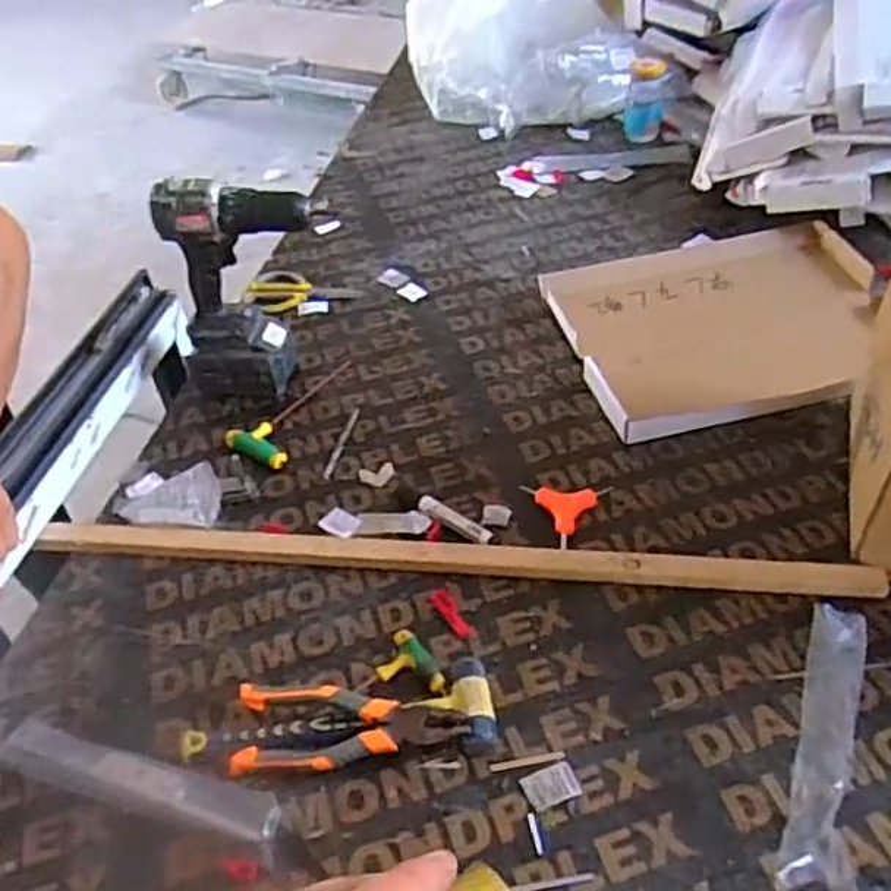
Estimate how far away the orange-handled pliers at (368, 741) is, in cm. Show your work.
Edge pixels: (250, 708), (456, 711)
True span across the view ~ 17.0 cm
Span in pixels = sqrt((456 - 250)**2 + (711 - 708)**2) = 206 px
Focal length ~ 830 px
Distance = focal length * true span / span in pixels = 830 * 17.0 / 206 = 68.5 cm
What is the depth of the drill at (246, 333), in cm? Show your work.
Edge pixels: (240, 186), (240, 399)
True span across the view ~ 24.5 cm
Span in pixels = 399 - 186 = 213 px
Distance = focal length * true span / span in pixels = 830 * 24.5 / 213 = 95.5 cm
